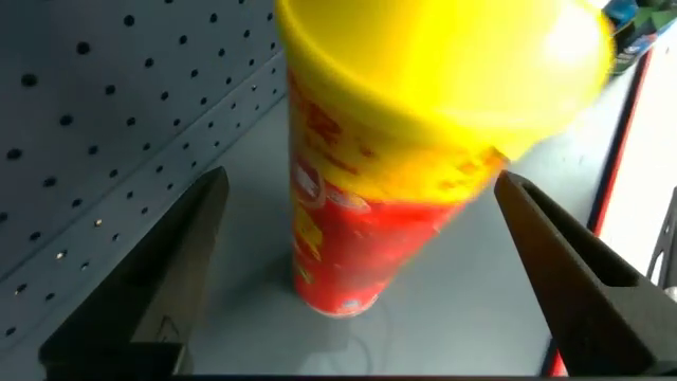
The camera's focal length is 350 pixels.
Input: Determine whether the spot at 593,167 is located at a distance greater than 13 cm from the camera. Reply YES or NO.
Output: YES
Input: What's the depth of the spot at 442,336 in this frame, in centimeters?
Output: 24 cm
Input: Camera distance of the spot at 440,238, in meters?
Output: 0.27 m
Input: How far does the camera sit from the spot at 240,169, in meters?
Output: 0.29 m
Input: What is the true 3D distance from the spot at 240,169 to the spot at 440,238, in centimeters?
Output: 17 cm
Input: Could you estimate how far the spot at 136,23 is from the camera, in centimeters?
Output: 18 cm
